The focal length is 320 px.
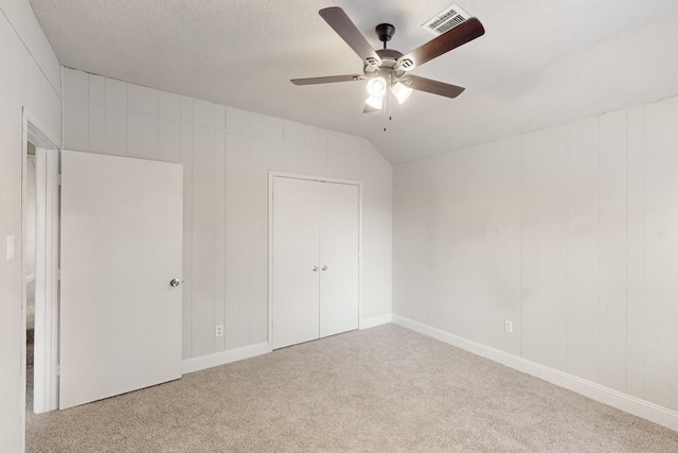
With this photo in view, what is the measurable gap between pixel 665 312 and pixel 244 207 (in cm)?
366

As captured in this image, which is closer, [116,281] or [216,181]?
[116,281]

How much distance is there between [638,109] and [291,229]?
3270 mm

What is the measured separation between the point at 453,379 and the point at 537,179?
2037 millimetres

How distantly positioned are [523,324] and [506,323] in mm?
168

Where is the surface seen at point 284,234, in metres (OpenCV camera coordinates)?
(-0.63, 0.10, 3.68)

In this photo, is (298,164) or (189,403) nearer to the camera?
(189,403)

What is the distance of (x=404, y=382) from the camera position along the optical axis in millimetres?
2857

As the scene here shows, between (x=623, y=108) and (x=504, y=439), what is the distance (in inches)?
104

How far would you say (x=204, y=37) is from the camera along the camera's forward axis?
82.1 inches

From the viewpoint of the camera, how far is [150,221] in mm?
2773

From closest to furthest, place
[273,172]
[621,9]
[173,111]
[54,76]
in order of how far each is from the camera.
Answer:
[621,9]
[54,76]
[173,111]
[273,172]

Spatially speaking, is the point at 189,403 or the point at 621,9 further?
the point at 189,403

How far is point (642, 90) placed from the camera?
2.31m

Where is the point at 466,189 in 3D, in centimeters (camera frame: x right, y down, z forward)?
(147, -43, 365)

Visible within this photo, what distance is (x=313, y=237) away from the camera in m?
3.91

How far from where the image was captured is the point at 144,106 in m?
2.85

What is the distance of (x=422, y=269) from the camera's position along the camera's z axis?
4180 mm

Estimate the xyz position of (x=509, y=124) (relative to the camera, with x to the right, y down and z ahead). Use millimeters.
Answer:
(1665, -996, 3105)

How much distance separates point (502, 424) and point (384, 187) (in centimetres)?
308

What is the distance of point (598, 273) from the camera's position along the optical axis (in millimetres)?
2643

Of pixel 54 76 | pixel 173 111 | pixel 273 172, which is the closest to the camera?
pixel 54 76

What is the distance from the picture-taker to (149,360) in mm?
2768
